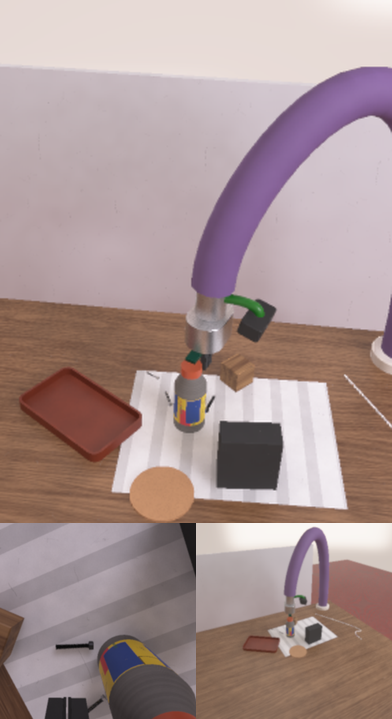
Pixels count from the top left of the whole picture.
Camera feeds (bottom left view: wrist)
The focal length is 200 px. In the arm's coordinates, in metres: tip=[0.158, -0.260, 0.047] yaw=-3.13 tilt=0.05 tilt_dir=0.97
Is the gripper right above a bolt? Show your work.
Bolt: at (75, 646)
Where the gripper would land: (69, 657)
Gap right in the image: about 0.005 m
Gap up in the image: about 0.013 m
Image right, in the arm's axes = (cos(yaw), sin(yaw)) = (cos(-3.13), sin(-3.13)) = (-1.000, -0.012)
Image up, in the arm's axes = (-sin(yaw), cos(yaw)) = (0.012, -1.000)
Move = gap right * image right + gap up * image up = 0.005 * (-1.000, -0.012) + 0.013 * (0.012, -1.000) = (-0.005, -0.013) m
Goal = tip + move = (0.158, -0.260) + (-0.005, -0.013) = (0.153, -0.273) m
Distance to move = sqrt((-0.005)^2 + (-0.013)^2) = 0.014 m
Lined up (within 0.02 m)? 0.014 < 0.02, so yes
